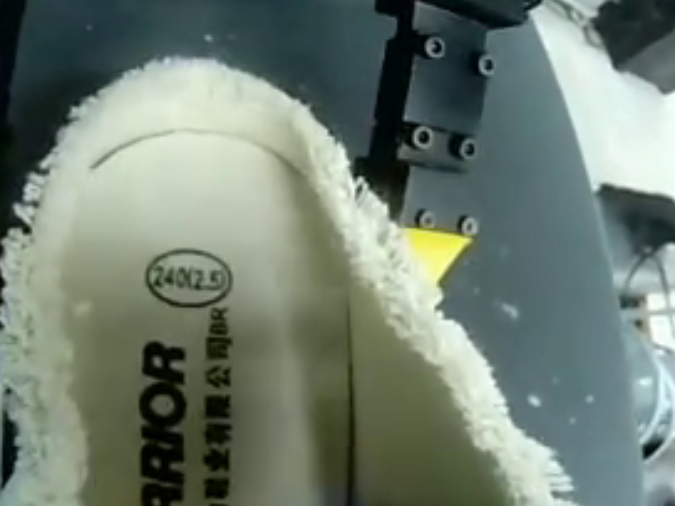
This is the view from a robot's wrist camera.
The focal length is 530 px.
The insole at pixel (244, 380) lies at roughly 10.3 cm from the camera.
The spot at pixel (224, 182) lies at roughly 10.7 cm from the camera.
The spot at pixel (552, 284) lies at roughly 19.3 cm from the camera.
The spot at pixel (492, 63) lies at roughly 11.2 cm from the camera.
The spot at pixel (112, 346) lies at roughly 9.6 cm from the camera.
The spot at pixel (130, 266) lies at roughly 9.9 cm from the camera.
